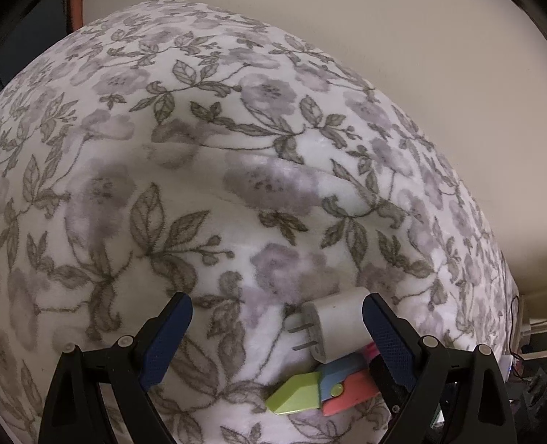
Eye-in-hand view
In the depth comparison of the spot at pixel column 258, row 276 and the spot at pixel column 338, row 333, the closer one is the spot at pixel column 338, row 333.
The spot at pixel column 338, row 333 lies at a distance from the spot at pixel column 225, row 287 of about 0.08 m.
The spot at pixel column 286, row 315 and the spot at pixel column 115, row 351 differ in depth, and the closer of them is the spot at pixel column 115, row 351.
